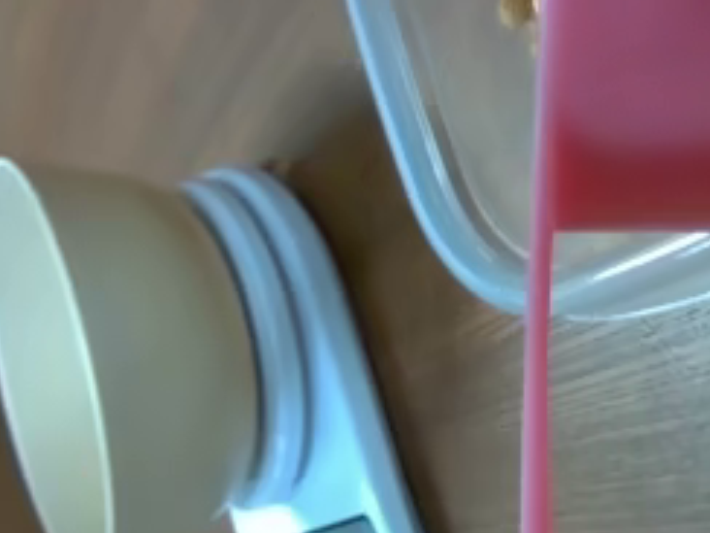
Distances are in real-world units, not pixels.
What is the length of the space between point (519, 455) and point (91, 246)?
156 millimetres

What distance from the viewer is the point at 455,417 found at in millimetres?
325

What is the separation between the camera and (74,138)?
688 millimetres

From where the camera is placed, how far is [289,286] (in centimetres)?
36.7

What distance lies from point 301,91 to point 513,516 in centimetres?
18.8

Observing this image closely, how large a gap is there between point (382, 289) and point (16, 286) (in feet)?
0.613

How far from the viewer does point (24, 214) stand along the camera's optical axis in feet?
1.408

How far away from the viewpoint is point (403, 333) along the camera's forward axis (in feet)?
1.139

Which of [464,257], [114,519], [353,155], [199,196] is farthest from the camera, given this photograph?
[199,196]

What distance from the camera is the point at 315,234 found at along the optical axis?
375 mm

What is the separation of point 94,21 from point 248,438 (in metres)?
0.338

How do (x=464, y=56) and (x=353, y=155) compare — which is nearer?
(x=464, y=56)

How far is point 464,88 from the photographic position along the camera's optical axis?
0.194 m

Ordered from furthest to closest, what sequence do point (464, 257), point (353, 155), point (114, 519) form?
point (353, 155)
point (114, 519)
point (464, 257)

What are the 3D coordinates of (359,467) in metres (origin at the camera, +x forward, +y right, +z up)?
(0.346, 0.003, -0.074)

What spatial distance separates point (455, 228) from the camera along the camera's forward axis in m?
0.182

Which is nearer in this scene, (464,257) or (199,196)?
(464,257)

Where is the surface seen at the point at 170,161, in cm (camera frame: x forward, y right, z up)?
(53.6, -9.4, 5.4)

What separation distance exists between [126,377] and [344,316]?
3.26 inches

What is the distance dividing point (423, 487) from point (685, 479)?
135mm

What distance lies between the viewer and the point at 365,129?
350mm

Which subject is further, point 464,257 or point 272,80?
point 272,80

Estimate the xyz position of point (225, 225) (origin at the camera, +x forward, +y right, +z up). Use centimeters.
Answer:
(37.5, -4.6, 1.5)
